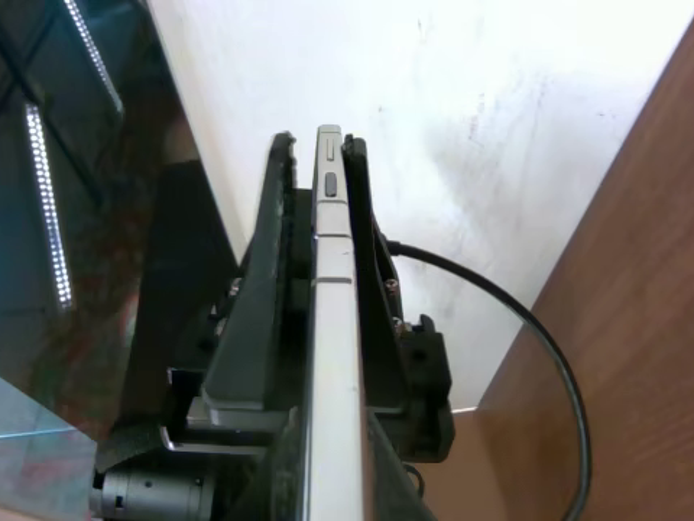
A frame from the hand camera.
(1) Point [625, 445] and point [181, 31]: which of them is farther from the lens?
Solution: Point [625, 445]
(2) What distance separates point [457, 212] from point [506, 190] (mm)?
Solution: 52 millimetres
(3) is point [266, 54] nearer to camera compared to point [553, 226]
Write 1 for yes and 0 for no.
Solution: 1
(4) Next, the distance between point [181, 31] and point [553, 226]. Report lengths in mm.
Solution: 413 millimetres
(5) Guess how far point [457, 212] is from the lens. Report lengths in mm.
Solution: 484 millimetres
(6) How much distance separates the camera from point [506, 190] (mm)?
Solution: 466 millimetres
